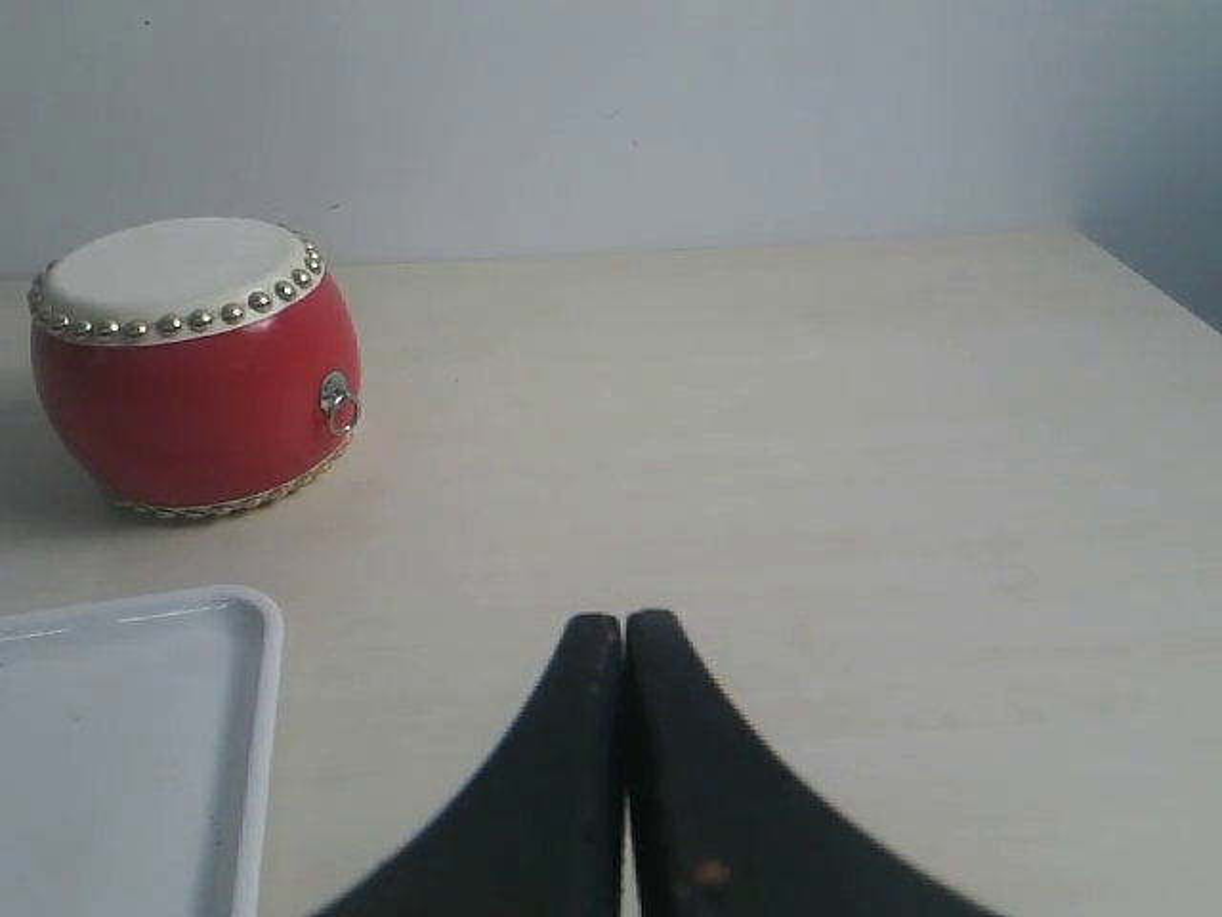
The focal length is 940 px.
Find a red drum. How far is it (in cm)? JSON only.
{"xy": [191, 362], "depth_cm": 38.4}
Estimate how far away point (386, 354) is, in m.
0.566
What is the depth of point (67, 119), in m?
0.612
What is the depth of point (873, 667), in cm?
35.7
